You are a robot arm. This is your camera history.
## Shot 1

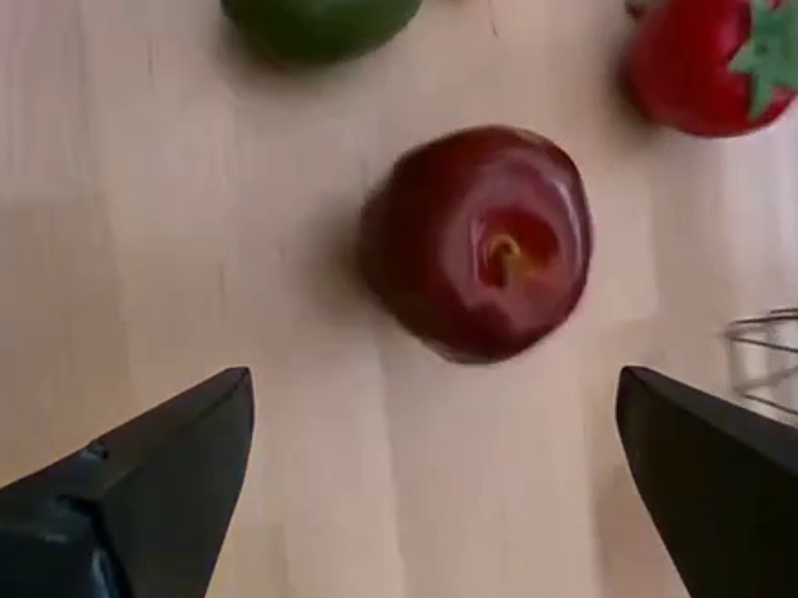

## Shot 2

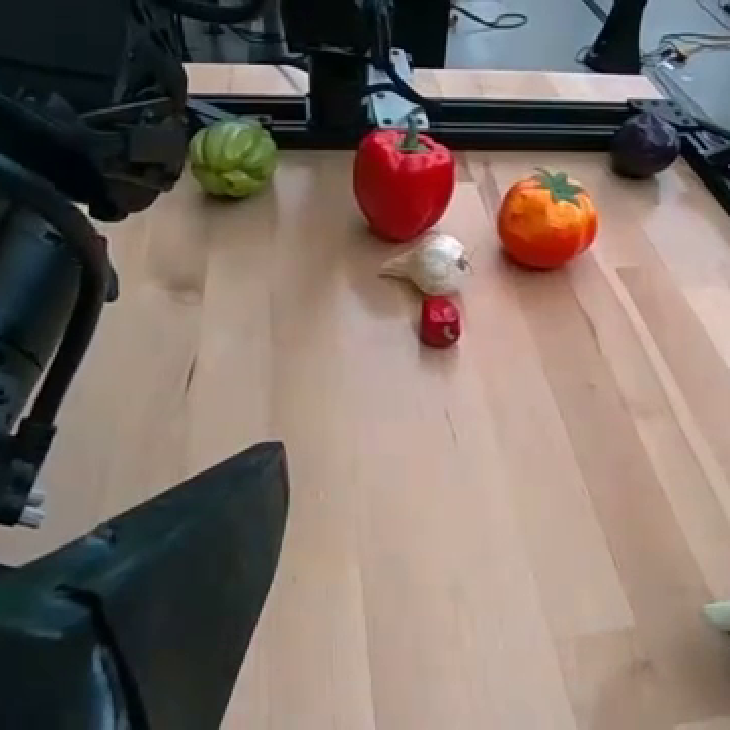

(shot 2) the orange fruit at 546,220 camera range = 52cm
